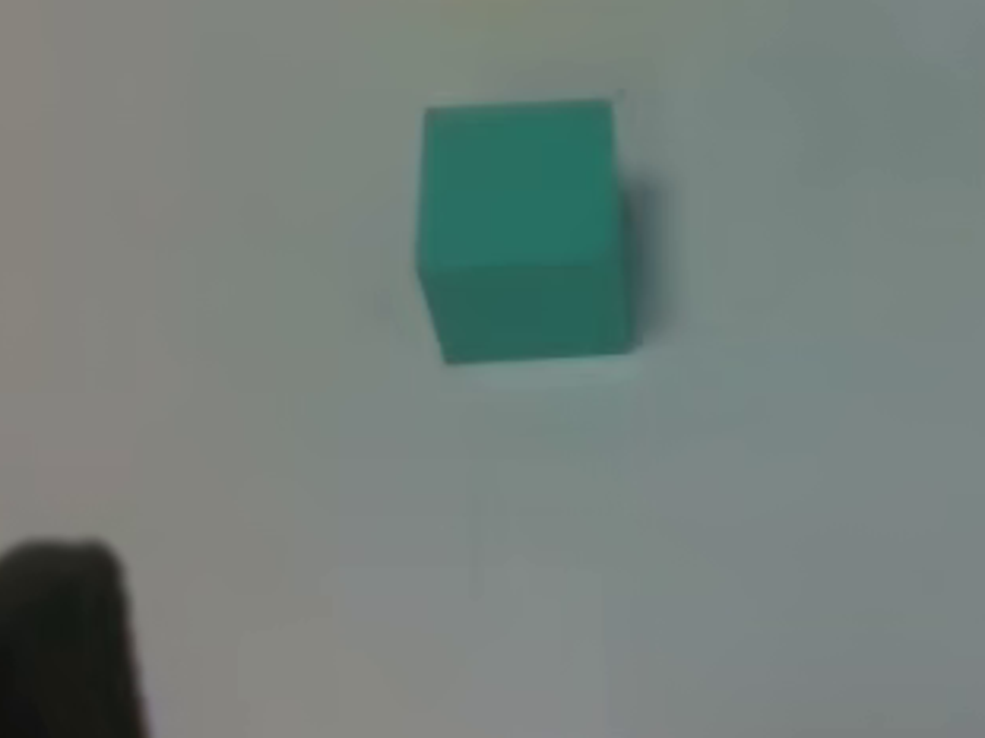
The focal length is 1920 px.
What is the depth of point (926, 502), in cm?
38.3
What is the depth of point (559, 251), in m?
0.371
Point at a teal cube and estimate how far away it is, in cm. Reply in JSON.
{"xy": [524, 264], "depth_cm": 37.2}
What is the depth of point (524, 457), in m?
0.390
